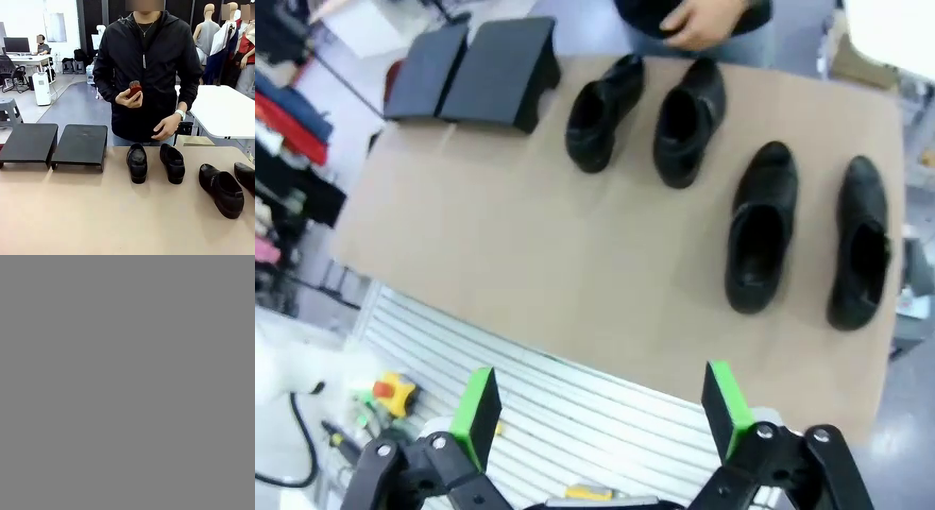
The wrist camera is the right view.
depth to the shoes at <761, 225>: 47.8 cm
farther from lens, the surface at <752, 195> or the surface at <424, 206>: the surface at <424, 206>
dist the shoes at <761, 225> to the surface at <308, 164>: 193.0 cm
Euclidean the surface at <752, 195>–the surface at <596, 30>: 209.9 cm
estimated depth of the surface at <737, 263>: 46.7 cm
